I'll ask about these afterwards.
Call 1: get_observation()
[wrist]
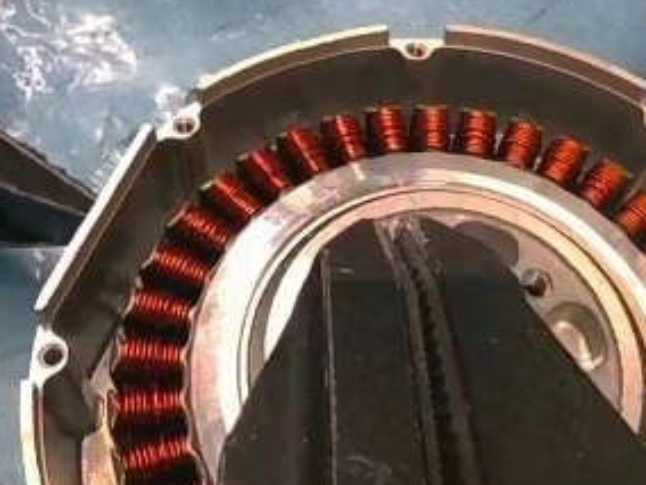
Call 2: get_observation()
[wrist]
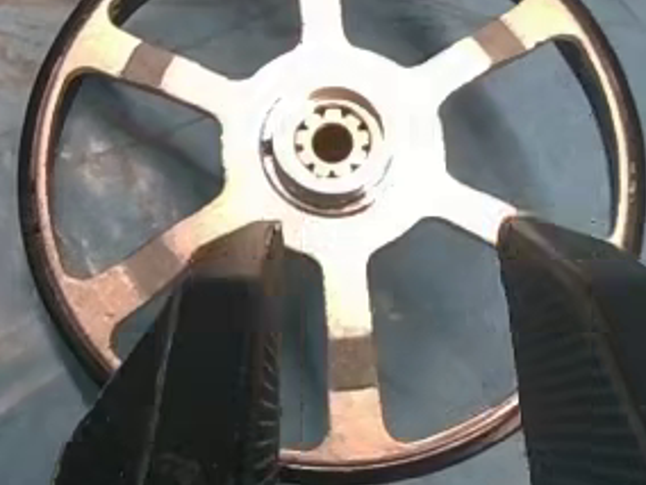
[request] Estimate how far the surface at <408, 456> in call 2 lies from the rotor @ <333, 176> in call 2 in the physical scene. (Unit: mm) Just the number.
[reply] 37
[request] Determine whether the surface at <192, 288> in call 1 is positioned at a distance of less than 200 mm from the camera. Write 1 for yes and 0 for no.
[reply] 1
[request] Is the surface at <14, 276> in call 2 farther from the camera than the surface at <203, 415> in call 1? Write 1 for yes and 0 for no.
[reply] 1
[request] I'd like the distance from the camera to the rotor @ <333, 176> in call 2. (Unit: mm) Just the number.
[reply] 116
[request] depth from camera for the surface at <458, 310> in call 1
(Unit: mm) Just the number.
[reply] 77
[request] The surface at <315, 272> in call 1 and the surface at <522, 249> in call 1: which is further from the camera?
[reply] surface at <522, 249> in call 1
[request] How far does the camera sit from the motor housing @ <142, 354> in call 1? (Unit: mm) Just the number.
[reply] 110
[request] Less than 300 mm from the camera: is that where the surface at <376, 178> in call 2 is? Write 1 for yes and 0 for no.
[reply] 1
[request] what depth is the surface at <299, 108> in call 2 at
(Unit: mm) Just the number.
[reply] 116
